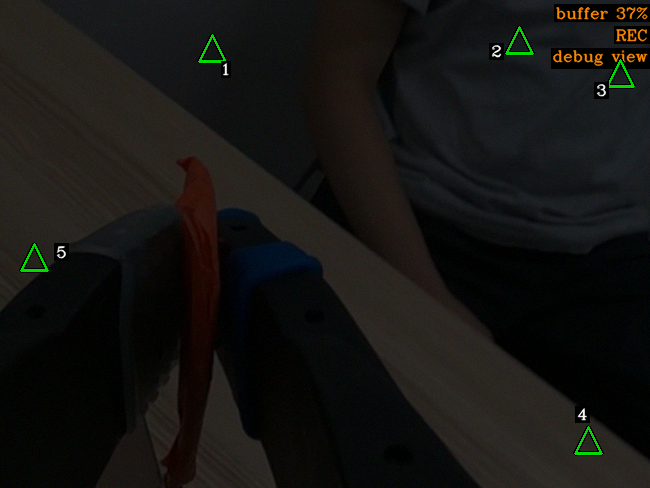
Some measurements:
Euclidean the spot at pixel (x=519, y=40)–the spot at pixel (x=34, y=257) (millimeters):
529
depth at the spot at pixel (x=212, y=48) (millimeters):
985
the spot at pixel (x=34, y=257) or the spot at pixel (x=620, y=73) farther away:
spot at pixel (x=620, y=73)
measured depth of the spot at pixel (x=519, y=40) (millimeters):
729
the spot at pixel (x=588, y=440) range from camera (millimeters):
500
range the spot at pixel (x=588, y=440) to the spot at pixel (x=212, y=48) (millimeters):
725
